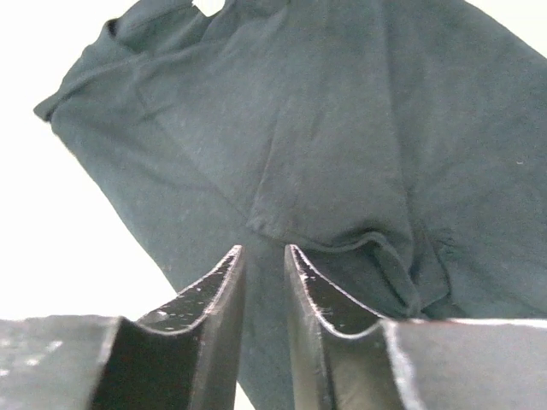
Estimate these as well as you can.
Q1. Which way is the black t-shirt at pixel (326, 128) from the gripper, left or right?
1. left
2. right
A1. 2

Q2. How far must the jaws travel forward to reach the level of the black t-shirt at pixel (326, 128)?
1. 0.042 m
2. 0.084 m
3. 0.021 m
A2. 2

